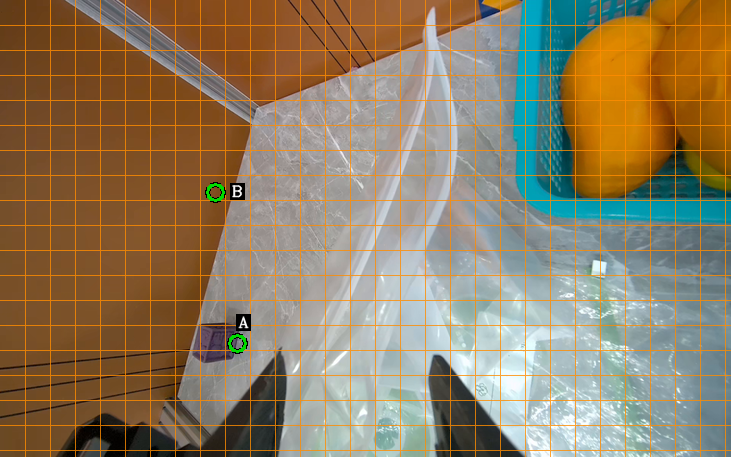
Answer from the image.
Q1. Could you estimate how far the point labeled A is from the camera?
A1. Roughly 51.2 centimeters

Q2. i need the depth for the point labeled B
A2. Roughly 67.9 centimeters

